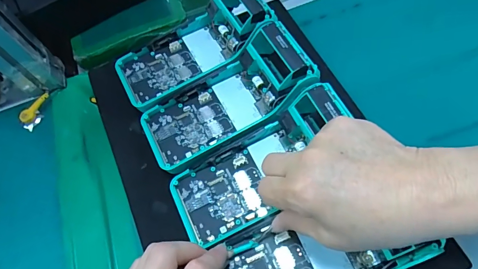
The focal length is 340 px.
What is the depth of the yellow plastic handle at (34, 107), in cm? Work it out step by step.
Opposite edges: (19, 119), (49, 95)
Actual span ≈ 4.6 cm
Span in the image = sqrt((49 - 19)^2 + (119 - 95)^2) = 38 px
Distance = focal length * actual span / span in the image = 340 * 4.6 / 38 = 41.2 cm
